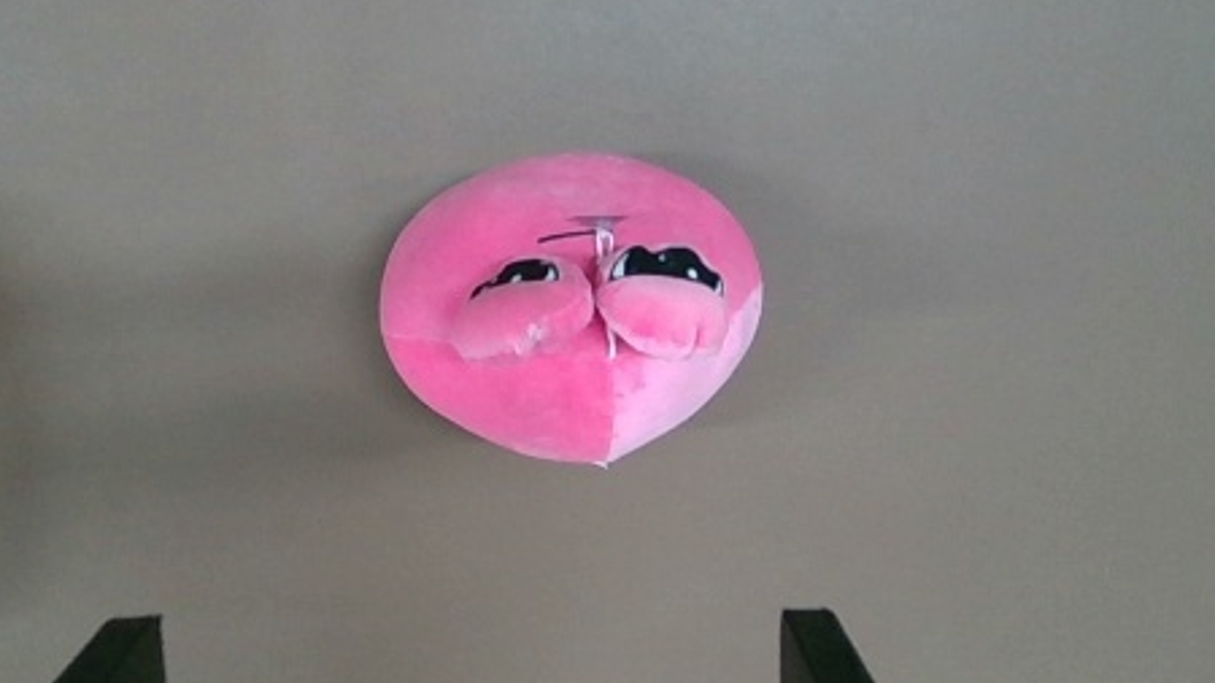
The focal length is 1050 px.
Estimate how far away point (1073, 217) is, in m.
0.594
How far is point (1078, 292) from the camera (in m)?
0.600
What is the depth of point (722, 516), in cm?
62.0
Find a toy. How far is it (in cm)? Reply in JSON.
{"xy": [571, 295], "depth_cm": 40.8}
